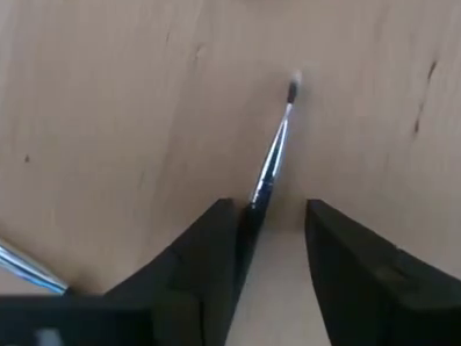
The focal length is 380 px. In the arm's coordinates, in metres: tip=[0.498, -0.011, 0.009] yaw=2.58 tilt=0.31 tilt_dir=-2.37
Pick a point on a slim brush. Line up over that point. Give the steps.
Slim brush: pixel (268, 170)
Where the gripper would land: (265, 221)
Offset right in the picture ≈ -0.001 m
Offset up in the picture ≈ 0.016 m
Picture right, in the arm's axes = (cos(yaw), sin(yaw)) = (cos(2.58), sin(2.58)) = (-0.846, 0.533)
Picture up, in the arm's axes = (-sin(yaw), cos(yaw)) = (-0.533, -0.846)
Move = offset right × picture right + offset up × picture up = -0.001 × (-0.846, 0.533) + 0.016 × (-0.533, -0.846) = (-0.008, -0.014) m
New position = tip + move = (0.498, -0.011) + (-0.008, -0.014) = (0.490, -0.025) m
Length of the move = √((-0.008)² + (-0.014)²) = 0.016 m
Lined up before moving (within 0.02 m)? 0.016 < 0.02, so yes
